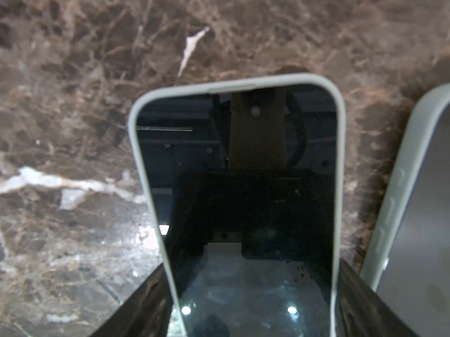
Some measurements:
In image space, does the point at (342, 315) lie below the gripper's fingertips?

yes

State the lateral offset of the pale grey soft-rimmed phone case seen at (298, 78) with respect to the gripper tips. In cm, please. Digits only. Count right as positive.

1.7

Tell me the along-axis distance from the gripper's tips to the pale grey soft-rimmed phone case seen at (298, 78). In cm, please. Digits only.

1.3

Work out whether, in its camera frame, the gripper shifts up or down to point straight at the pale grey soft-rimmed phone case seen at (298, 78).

up

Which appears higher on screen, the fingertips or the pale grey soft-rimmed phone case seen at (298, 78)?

the pale grey soft-rimmed phone case seen at (298, 78)

